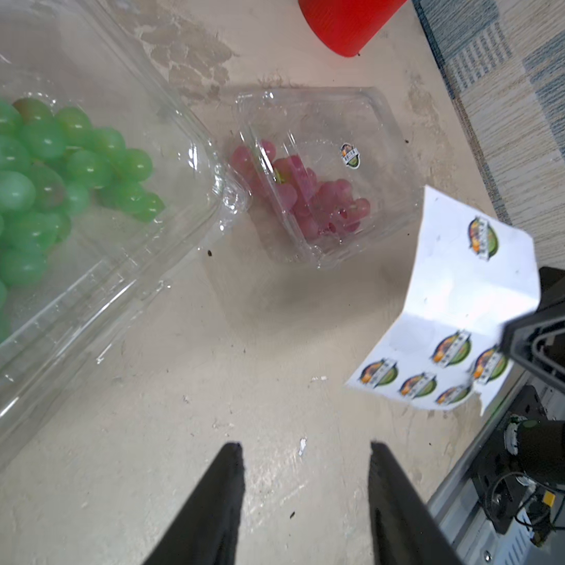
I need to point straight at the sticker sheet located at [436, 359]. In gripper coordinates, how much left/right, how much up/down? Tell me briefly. You'd move 66mm right and 33mm down.
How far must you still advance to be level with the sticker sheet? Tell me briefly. 76mm more.
